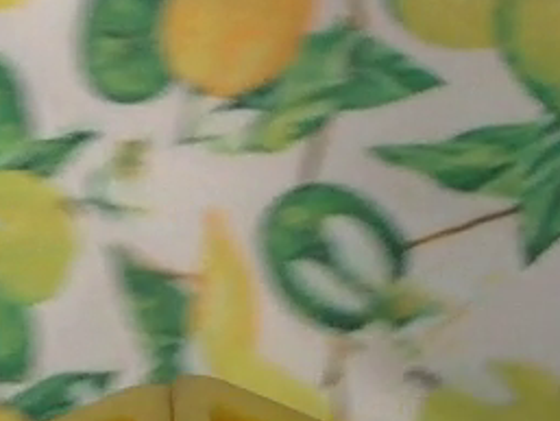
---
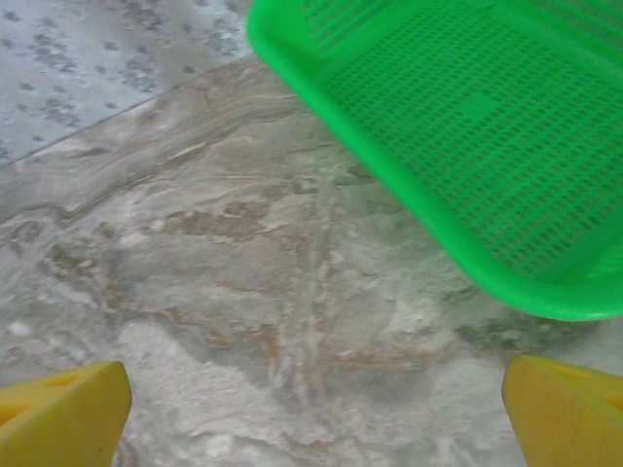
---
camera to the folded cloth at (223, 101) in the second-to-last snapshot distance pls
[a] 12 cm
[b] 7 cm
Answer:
a
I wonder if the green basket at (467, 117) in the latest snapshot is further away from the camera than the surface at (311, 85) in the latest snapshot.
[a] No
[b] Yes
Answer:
b
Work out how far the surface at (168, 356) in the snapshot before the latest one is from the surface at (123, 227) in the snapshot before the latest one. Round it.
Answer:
2 cm
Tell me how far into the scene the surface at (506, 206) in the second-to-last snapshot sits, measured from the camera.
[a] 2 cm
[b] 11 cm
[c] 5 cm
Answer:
b
